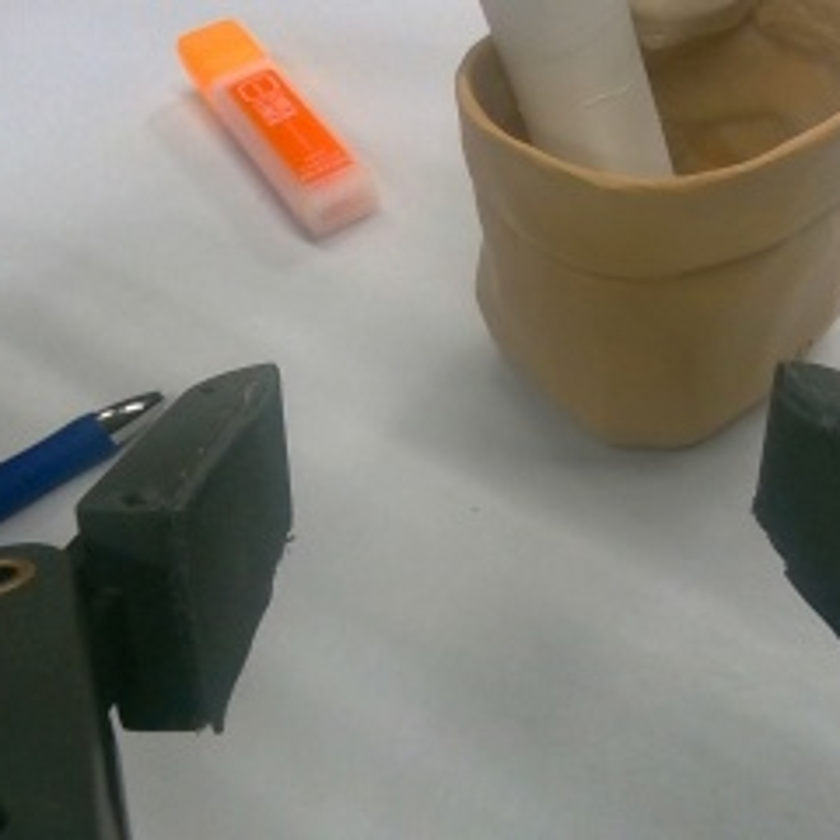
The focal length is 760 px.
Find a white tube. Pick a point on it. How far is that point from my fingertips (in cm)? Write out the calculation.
Where the fingertips would meet: pixel (531, 464), depth ≈ 11.2 cm
White tube: pixel (561, 40), depth ≈ 12.6 cm
Ahead = object depth - fingertip depth = 12.6 - 11.2 = 1.4 cm
Right of the fingertips ≈ 0.6 cm
Down from the fingertips ≈ -7.0 cm
Distance = √(ahead² + right² + down²) = √(1.4² + 0.6² + (-7.0)²) = 7.2 cm
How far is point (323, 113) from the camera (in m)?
0.272
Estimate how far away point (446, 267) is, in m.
0.218
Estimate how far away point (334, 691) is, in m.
0.151
